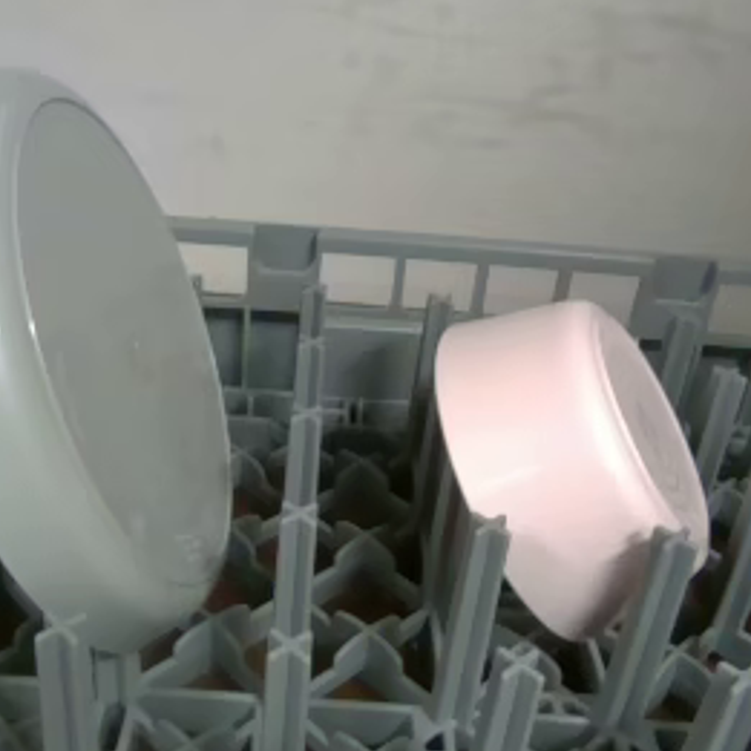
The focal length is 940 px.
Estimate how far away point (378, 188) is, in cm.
58.7
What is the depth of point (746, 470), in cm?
43.2
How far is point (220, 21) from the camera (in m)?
0.54
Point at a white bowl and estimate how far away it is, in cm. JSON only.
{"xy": [562, 427], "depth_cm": 27.6}
